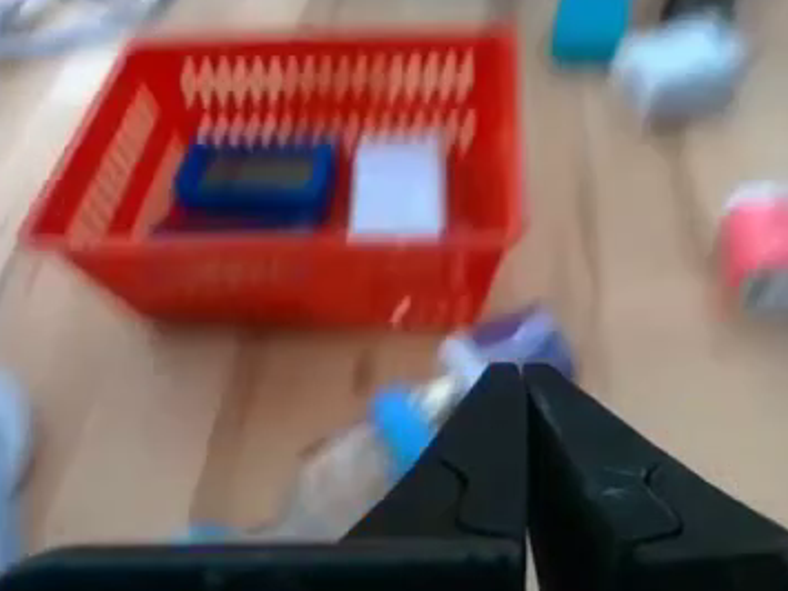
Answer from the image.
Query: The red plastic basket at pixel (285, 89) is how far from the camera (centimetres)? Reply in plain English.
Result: Relative to the camera, the red plastic basket at pixel (285, 89) sits at a depth of 29.1 centimetres.
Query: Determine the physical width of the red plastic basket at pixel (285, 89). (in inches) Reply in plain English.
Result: The true width of the red plastic basket at pixel (285, 89) is 5.9 inches.
